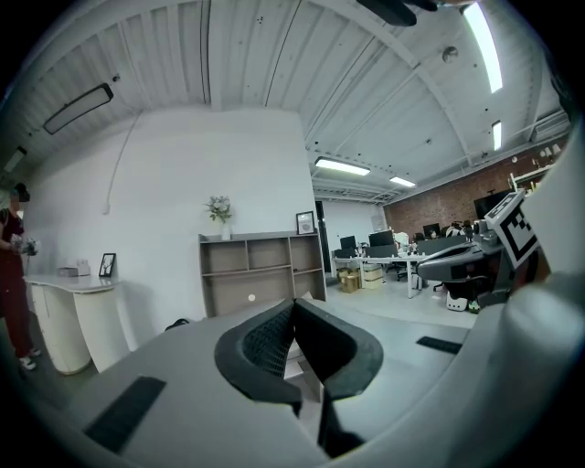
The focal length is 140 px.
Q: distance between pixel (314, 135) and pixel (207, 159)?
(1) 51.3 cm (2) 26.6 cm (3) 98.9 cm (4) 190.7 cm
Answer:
4
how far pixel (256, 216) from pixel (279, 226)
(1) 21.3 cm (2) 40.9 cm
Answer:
1
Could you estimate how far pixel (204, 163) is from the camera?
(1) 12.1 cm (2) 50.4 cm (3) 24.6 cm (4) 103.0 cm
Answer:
4
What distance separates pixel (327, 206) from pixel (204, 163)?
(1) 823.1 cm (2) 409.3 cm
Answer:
2
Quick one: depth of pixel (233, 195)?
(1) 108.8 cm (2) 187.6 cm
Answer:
1
